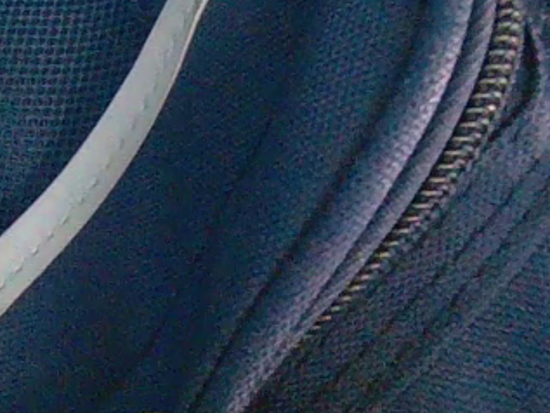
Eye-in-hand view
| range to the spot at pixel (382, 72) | 8.8 cm. |
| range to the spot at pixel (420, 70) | 8.6 cm. |
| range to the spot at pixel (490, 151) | 10.0 cm. |
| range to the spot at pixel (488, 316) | 10.6 cm. |
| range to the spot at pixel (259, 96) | 10.8 cm. |
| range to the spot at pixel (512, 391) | 10.7 cm. |
